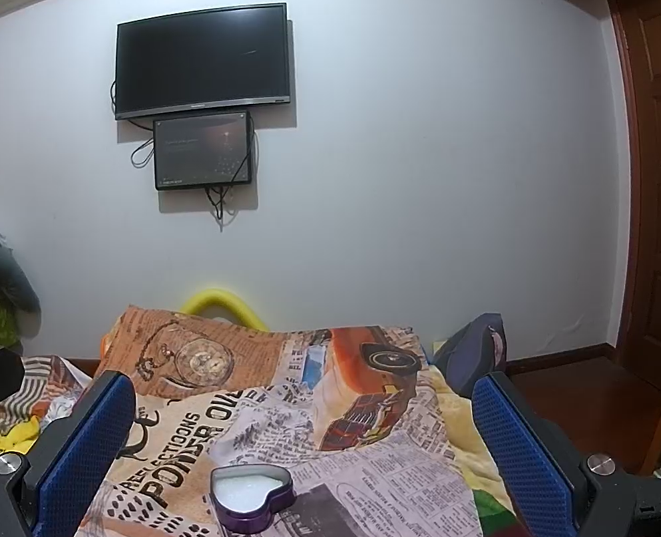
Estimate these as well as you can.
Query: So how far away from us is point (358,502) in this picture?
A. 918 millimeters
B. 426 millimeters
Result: B
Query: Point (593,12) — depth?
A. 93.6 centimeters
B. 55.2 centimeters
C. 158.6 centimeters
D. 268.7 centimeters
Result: C
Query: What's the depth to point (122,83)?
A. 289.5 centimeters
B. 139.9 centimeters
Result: B
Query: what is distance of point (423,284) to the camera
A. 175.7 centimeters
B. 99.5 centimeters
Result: A
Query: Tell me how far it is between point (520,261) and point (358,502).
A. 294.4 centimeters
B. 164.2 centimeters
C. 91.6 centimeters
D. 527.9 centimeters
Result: B
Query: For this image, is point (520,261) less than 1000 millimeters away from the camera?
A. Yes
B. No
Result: B
